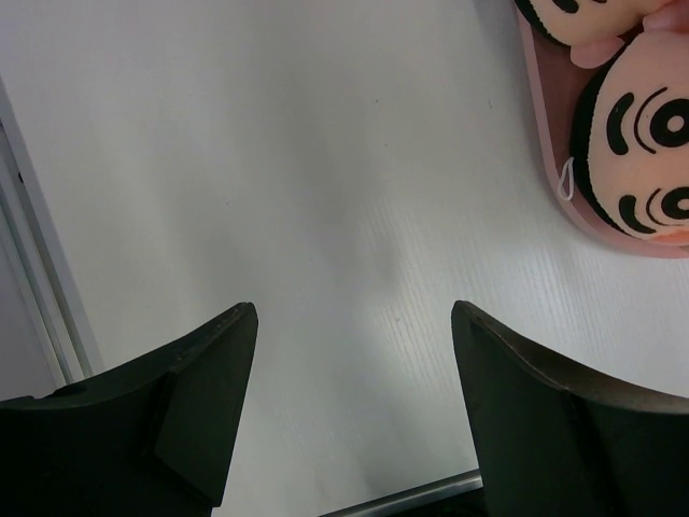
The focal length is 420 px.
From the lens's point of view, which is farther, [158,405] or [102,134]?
[102,134]

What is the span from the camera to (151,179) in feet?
1.05

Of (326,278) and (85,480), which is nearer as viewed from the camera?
(85,480)

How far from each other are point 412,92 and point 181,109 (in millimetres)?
176

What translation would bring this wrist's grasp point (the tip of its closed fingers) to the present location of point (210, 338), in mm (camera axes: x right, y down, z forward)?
(-36, 1, -43)

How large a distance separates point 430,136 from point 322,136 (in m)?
0.08

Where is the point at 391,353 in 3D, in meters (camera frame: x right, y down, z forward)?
(0.032, 0.074, 0.329)

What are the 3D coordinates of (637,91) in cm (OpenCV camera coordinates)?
(17.0, -10.0, 24.6)

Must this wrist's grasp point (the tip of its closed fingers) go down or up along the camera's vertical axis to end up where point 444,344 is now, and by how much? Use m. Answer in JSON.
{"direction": "down", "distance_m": 0.047}

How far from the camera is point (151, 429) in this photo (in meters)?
0.07

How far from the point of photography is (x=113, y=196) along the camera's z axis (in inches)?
12.68

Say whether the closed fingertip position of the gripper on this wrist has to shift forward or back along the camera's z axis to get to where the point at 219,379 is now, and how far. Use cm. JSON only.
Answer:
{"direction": "back", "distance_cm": 3.9}

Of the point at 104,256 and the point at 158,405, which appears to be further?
the point at 104,256

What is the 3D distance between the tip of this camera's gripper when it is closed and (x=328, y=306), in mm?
179

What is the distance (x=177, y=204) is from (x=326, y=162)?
0.392ft

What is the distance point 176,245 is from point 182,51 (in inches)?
5.77

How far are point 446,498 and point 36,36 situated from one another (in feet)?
1.57

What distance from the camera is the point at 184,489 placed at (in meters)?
0.09

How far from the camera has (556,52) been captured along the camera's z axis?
0.29m

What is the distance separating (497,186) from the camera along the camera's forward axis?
1.050ft

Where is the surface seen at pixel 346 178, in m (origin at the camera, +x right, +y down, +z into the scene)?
(-0.003, -0.061, 0.320)

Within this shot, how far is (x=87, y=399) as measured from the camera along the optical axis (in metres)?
0.07

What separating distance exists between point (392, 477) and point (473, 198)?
0.23 metres

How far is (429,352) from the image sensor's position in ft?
1.08

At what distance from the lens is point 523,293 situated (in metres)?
0.33
